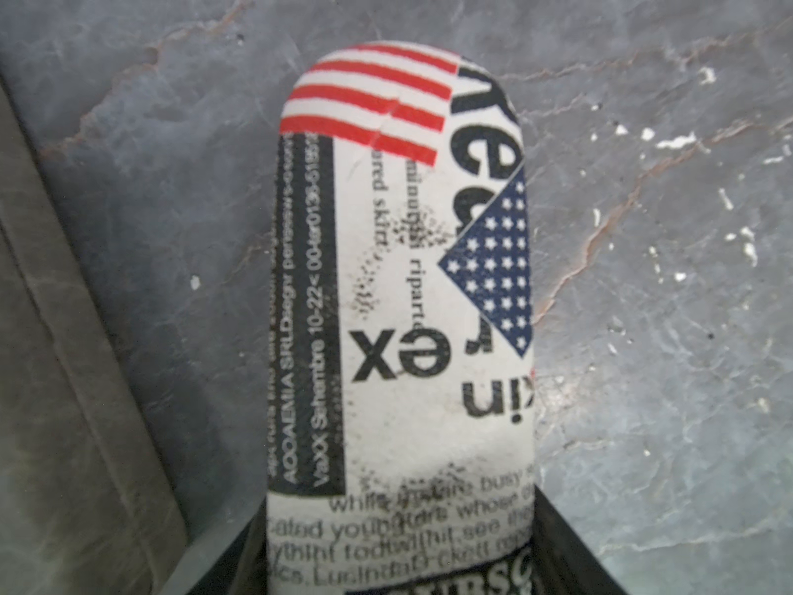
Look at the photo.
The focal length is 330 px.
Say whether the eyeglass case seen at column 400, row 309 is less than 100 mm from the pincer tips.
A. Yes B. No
A

